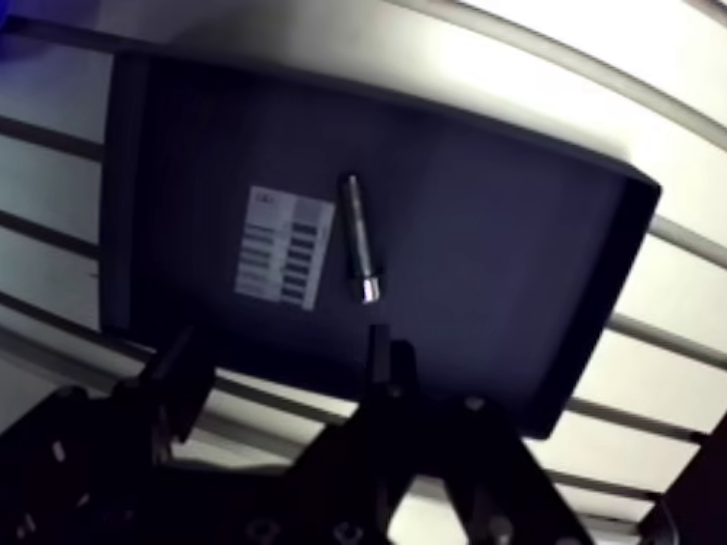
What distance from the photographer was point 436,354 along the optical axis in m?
0.249

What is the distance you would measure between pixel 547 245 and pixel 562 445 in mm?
120

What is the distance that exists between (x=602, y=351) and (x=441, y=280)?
0.295 ft

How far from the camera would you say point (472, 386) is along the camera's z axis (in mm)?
255

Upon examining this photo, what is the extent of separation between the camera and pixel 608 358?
24.9cm

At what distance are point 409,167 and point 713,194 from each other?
5.41 inches

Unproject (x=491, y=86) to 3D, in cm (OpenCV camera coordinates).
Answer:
(4.9, -7.3, 20.5)

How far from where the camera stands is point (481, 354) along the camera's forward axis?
0.811 feet

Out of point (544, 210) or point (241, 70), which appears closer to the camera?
point (241, 70)

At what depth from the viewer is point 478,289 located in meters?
0.234

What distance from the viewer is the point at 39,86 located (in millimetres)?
217

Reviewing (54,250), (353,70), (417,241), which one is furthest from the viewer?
(54,250)

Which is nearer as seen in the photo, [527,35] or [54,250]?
[527,35]

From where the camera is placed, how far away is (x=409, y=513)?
0.961 ft

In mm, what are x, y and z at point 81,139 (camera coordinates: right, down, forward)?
(-131, -62, 230)

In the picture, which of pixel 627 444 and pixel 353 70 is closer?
pixel 353 70

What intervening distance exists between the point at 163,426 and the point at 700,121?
0.772 feet

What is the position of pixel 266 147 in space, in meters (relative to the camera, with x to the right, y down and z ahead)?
(-0.039, -0.050, 0.216)

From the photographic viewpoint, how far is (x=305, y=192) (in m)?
0.223

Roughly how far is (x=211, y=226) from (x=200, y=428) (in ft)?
0.385

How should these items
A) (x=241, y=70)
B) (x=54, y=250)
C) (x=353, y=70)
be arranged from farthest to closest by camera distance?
(x=54, y=250) → (x=353, y=70) → (x=241, y=70)

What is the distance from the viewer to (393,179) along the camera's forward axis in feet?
0.714

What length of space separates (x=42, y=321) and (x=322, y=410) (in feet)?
0.541
